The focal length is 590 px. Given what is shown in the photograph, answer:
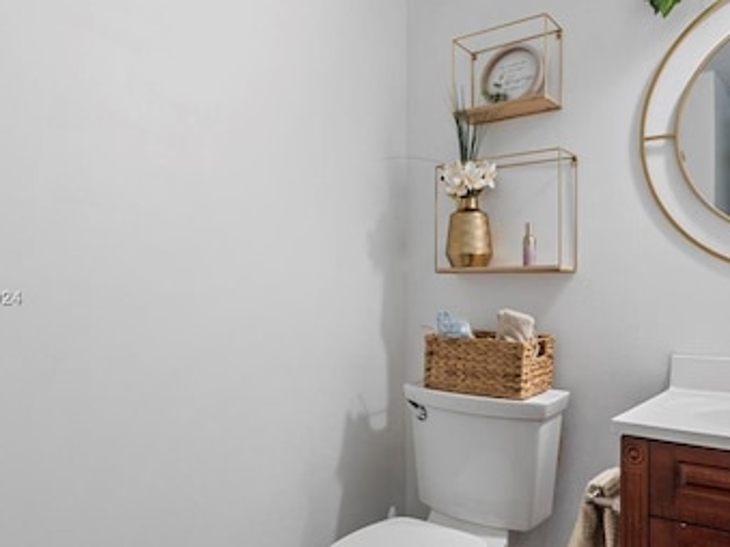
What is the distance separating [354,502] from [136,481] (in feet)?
2.51

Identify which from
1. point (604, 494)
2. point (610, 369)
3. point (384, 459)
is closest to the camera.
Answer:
point (604, 494)

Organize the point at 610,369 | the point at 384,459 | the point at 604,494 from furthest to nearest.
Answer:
the point at 384,459
the point at 610,369
the point at 604,494

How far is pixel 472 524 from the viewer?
162cm

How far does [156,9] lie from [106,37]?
15 centimetres

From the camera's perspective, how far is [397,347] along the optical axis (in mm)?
2104

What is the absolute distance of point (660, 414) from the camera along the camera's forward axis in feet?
3.89

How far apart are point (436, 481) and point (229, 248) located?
0.88m

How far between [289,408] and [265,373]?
14cm

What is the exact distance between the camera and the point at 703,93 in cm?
150

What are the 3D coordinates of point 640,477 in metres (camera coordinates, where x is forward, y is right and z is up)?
(1.09, 0.55, -0.40)

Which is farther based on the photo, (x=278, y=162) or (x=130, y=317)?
(x=278, y=162)

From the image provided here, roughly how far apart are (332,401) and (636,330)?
0.94m

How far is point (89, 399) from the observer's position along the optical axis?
1.33m

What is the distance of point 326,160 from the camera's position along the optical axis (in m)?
1.87

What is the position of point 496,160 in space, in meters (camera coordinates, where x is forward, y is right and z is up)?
(1.90, 0.44, 0.37)

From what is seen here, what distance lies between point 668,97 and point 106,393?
5.25ft

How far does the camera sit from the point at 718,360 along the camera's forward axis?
1403 millimetres

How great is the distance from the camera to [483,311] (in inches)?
75.7

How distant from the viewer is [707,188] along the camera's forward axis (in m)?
1.48

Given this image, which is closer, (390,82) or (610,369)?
(610,369)

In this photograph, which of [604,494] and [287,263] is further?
[287,263]

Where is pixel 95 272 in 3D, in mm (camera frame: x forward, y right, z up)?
(1356, -572, -2)
